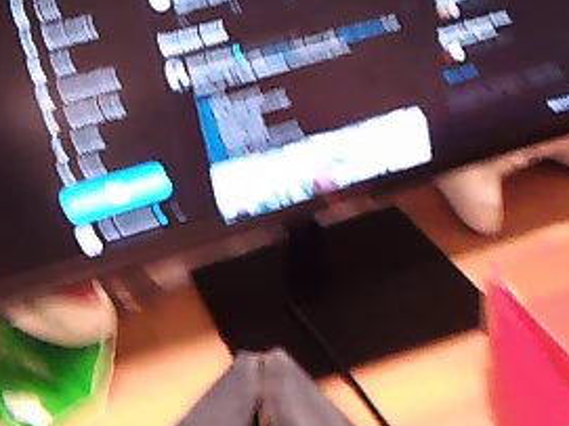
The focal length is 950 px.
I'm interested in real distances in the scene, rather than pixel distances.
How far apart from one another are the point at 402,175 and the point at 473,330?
11.9 cm

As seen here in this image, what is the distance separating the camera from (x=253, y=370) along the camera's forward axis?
125 mm

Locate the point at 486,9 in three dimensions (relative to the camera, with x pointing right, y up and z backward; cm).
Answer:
(12.8, 13.0, -60.8)

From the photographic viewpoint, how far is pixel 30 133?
536mm

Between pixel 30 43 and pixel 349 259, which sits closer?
pixel 30 43

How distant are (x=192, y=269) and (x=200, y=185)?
18.6cm

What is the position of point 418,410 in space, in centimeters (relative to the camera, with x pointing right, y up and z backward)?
(8.3, -12.2, -59.9)

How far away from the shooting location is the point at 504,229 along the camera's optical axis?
76.1 centimetres

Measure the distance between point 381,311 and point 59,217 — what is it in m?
0.25

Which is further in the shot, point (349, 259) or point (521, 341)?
point (349, 259)

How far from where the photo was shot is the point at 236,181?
593 millimetres

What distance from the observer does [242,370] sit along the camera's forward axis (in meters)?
0.12

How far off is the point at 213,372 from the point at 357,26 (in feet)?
0.84

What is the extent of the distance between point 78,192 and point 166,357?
0.17 metres

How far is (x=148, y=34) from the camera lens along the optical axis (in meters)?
0.54

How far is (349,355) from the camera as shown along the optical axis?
649mm

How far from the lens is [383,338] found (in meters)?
0.66

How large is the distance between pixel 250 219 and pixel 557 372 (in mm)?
212

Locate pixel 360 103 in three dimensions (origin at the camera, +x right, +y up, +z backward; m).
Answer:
(0.048, 0.069, -0.602)

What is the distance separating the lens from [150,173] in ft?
1.87

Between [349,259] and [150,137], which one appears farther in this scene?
[349,259]
